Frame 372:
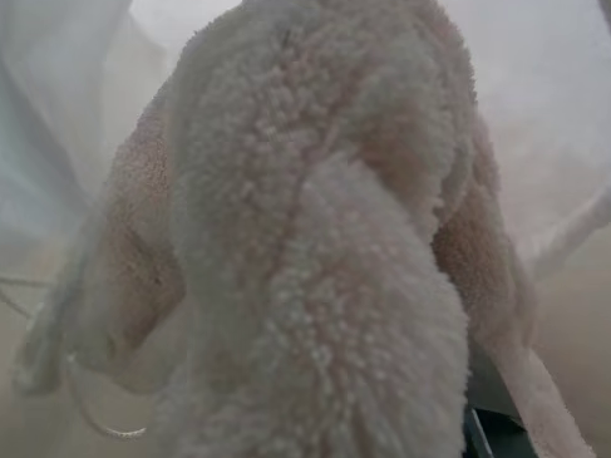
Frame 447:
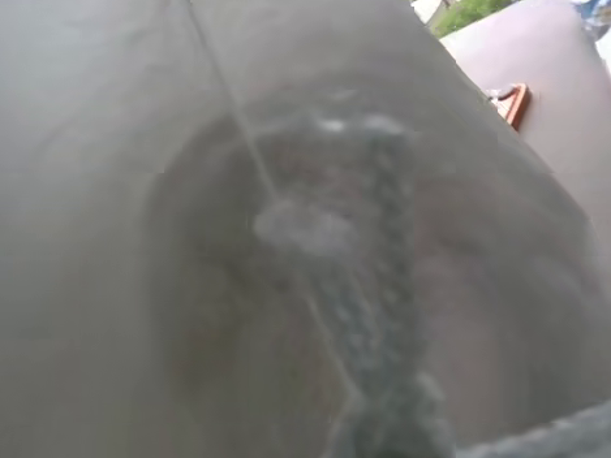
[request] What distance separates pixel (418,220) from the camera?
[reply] Looking through the camera, pixel (418,220) is about 98 mm away.
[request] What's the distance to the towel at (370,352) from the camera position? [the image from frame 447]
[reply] Seen from the camera, the towel at (370,352) lies at a depth of 69 mm.
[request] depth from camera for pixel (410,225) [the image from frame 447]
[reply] By my estimate, pixel (410,225) is 92 mm from the camera.
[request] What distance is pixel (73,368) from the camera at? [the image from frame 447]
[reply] Pixel (73,368) is at a depth of 76 mm.
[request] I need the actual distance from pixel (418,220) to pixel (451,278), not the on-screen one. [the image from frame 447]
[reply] In the real scene, pixel (418,220) and pixel (451,278) are separated by 12 mm, point to point.
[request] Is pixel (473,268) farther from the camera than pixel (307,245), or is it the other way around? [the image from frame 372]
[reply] Measured from the camera, the farther of pixel (473,268) and pixel (307,245) is pixel (473,268).
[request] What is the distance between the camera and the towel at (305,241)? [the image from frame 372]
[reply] The distance from the camera to the towel at (305,241) is 53 mm.
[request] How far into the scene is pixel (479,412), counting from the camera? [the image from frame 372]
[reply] Looking through the camera, pixel (479,412) is about 69 mm away.
